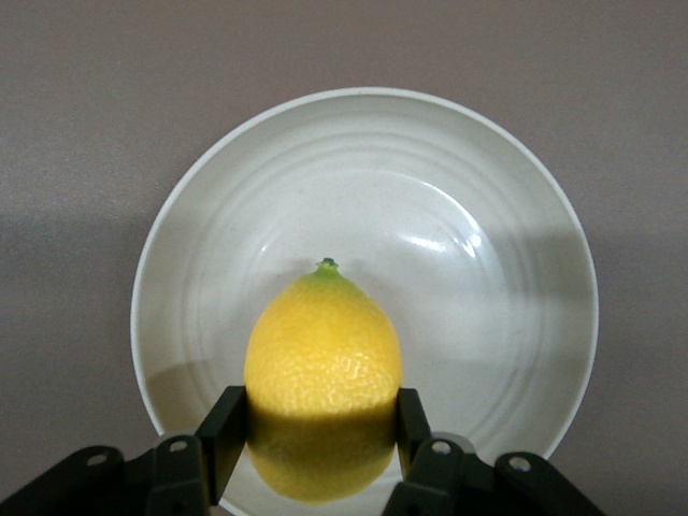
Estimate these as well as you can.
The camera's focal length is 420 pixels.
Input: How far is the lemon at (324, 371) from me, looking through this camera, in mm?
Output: ~134 millimetres
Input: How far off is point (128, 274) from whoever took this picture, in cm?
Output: ~19.0 centimetres
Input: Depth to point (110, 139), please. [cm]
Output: ~18.4 centimetres
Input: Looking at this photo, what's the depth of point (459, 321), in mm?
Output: ~197 millimetres
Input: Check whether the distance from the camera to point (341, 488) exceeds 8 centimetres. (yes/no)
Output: Yes
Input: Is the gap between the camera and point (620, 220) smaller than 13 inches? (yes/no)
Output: Yes
